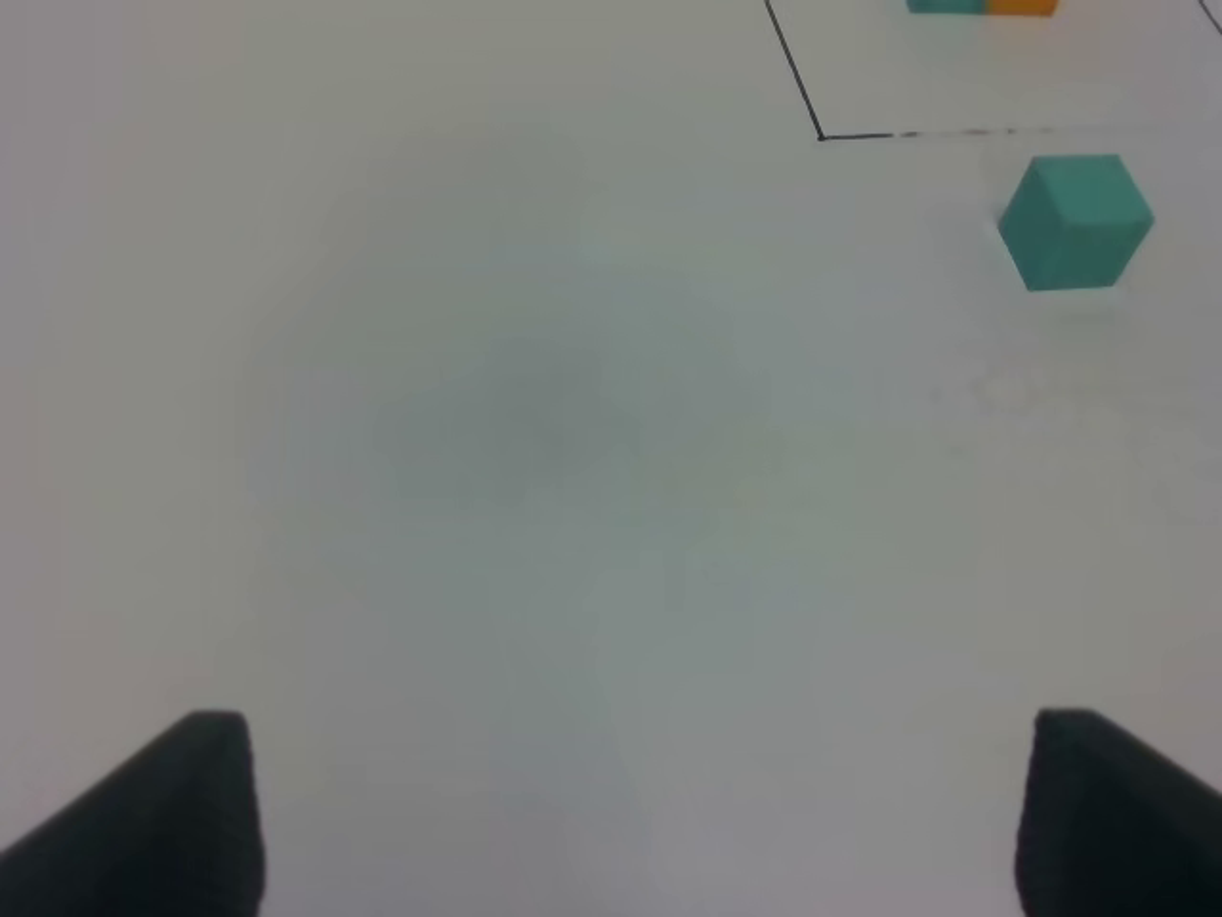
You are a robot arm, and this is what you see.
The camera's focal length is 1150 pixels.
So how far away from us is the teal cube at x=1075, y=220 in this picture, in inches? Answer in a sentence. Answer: The photo places the teal cube at x=1075, y=220 at a depth of 18.4 inches.
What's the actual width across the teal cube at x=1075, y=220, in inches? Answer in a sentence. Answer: The teal cube at x=1075, y=220 measures 2.4 inches across.
